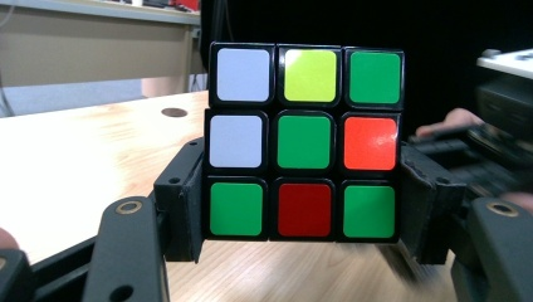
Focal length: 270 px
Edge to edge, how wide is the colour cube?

61 millimeters

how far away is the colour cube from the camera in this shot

86 millimeters

